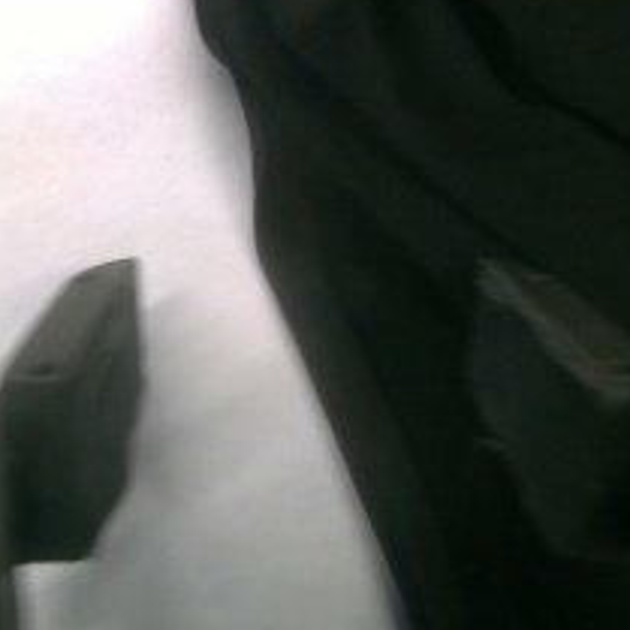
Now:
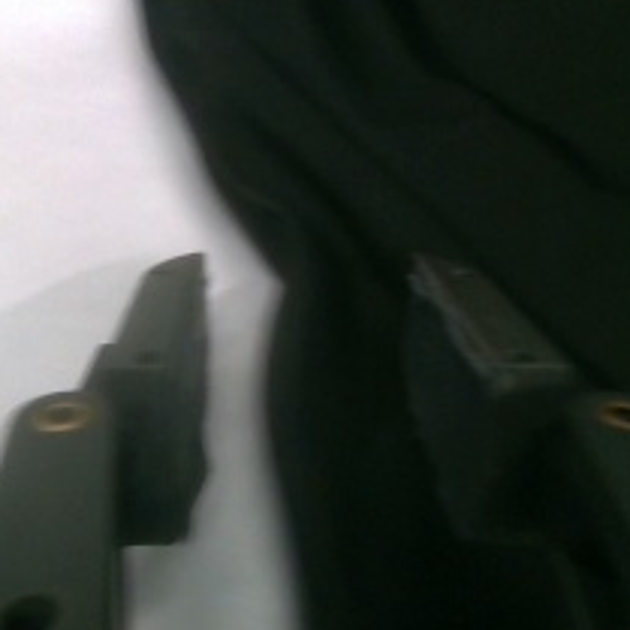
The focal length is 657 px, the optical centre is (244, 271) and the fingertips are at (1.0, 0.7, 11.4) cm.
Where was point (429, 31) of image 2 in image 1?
[516, 52]
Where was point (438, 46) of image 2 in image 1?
[527, 68]
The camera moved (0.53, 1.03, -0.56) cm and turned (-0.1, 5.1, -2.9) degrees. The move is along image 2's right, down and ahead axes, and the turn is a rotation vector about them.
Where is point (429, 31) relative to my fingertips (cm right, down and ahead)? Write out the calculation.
Same point in image 1: (516, 52)
Lens distortion: small
Corrected for the turn = (516, 52) rotated by (0.1, -5.1, 2.9) degrees = (460, 70)
Disparity in y = 70 - 31 = 39 px
Pixels from centre = 70 - 271 = -201 px
Depth = (focal length * move down - pixels from centre * move ahead) / disparity = (657 * 1.03 - (-201) * (-0.56)) / 39 = (676.71 - 112.56) / 39 = 564.15 / 39 = 14.5 cm
Right of the camera = (x - centre x) * depth / focal length = (429 - 244) * 14.5 / 657 = 4.1 cm
Down from the camera = (y - centre y) * depth / focal length = (31 - 271) * 14.5 / 657 = -5.3 cm
Offset = (right, down, depth) - fingertips = (4.1, -5.3, 14.5) - (1.0, 0.7, 11.4) = (3.1, -6.0, 3.1) cm
Is that point where the fingertips would close? no
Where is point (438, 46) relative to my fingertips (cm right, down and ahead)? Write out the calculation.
Same point in image 1: (527, 68)
Lens distortion: small
Corrected for the turn = (527, 68) rotated by (0.1, -5.1, 2.9) degrees = (470, 86)
Disparity in y = 86 - 46 = 40 px
Pixels from centre = 86 - 271 = -185 px
Depth = (focal length * move down - pixels from centre * move ahead) / disparity = (657 * 1.03 - (-185) * (-0.56)) / 40 = (676.71 - 103.6) / 40 = 573.11 / 40 = 14.3 cm
Right of the camera = (x - centre x) * depth / focal length = (438 - 244) * 14.3 / 657 = 4.2 cm
Down from the camera = (y - centre y) * depth / focal length = (46 - 271) * 14.3 / 657 = -4.9 cm
Offset = (right, down, depth) - fingertips = (4.2, -4.9, 14.3) - (1.0, 0.7, 11.4) = (3.2, -5.6, 2.9) cm
Is that point where the fingertips would close? no
